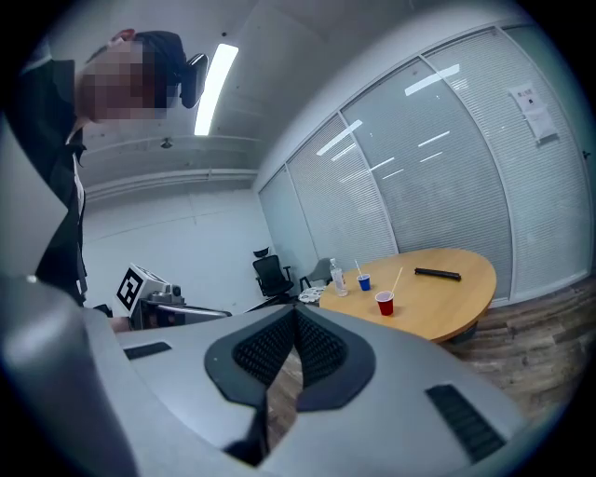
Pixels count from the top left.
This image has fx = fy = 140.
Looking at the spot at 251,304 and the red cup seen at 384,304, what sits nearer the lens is the red cup seen at 384,304.
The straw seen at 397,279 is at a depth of 0.68 m.
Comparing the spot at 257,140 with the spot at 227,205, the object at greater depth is the spot at 227,205.
